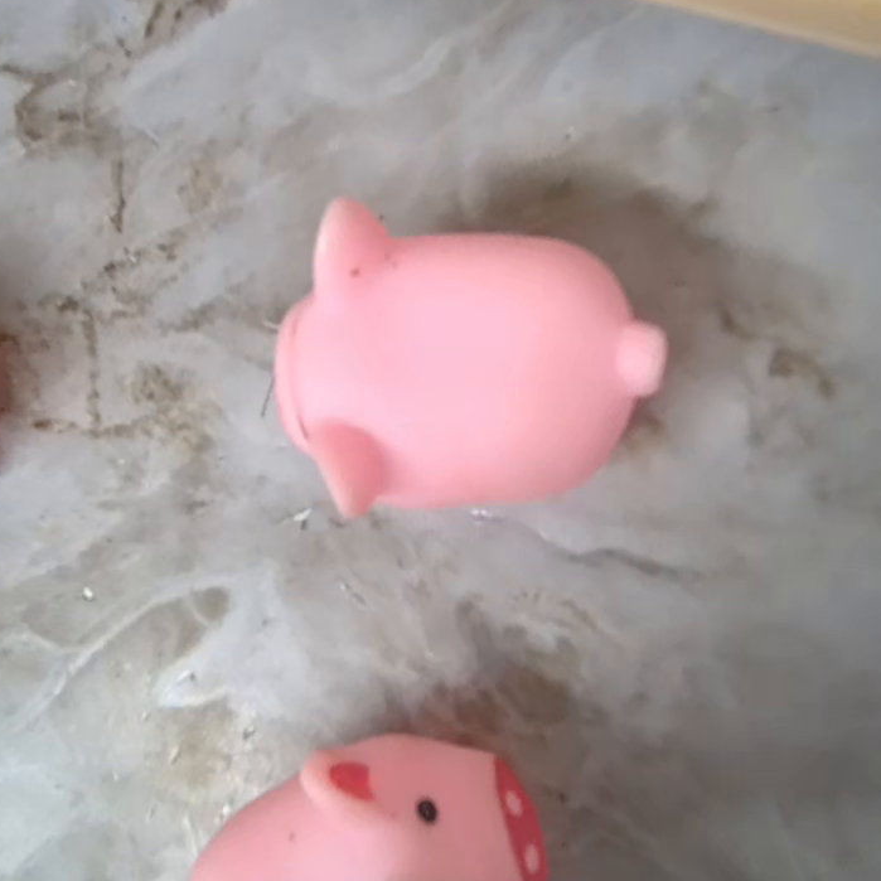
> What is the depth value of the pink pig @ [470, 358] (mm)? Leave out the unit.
92
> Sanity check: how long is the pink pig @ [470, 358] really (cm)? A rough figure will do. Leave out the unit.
4
